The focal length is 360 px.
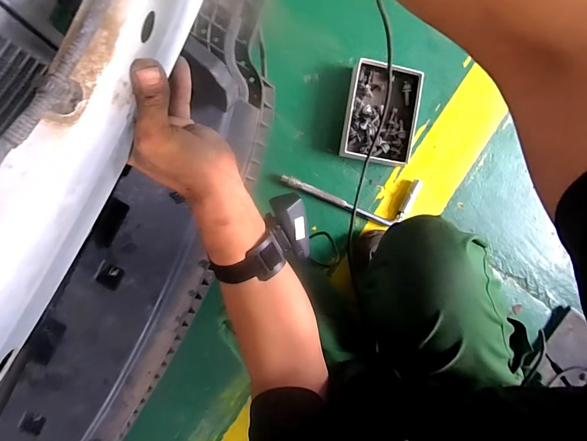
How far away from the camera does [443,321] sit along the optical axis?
1.202ft

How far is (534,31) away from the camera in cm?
16.1

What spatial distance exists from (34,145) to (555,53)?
26.9 cm

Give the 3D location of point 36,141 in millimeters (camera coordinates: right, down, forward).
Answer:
(-144, -44, 200)

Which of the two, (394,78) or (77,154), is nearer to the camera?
(77,154)

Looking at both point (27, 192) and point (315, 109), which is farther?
point (315, 109)

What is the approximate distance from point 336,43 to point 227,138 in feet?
1.386

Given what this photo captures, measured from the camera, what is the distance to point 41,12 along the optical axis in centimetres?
23.6

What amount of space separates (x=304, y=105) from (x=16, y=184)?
0.619 metres

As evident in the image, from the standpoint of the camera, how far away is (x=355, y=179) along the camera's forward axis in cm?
75.7

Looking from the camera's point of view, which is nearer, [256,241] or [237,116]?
[256,241]

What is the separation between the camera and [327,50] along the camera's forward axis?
0.758 meters

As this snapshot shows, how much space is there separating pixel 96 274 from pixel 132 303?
0.065 m

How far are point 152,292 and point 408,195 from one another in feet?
1.776

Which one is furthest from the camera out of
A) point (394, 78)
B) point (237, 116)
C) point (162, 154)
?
point (394, 78)

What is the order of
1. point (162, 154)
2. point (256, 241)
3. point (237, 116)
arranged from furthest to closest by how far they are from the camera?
point (237, 116)
point (256, 241)
point (162, 154)

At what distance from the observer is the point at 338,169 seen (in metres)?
0.760

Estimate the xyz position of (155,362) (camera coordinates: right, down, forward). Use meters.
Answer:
(-0.211, 0.217, 0.542)

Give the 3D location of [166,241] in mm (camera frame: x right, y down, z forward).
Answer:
(-178, 30, 499)

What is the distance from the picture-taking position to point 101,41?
202 millimetres

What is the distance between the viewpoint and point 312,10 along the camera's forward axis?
72.7 cm

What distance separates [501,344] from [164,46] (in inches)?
18.29

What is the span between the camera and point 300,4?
0.715 m
